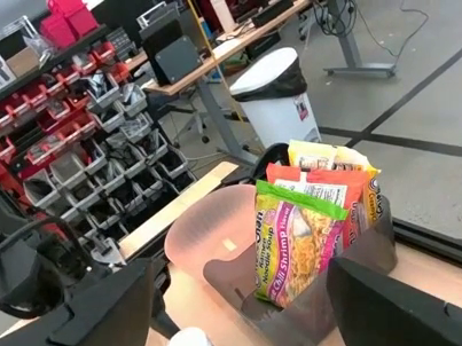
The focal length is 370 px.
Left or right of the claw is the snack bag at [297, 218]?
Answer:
Right
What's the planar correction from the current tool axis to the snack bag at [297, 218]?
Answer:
8.8 cm to the right, then 9.1 cm down
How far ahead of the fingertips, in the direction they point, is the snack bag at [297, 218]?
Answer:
26.6 cm
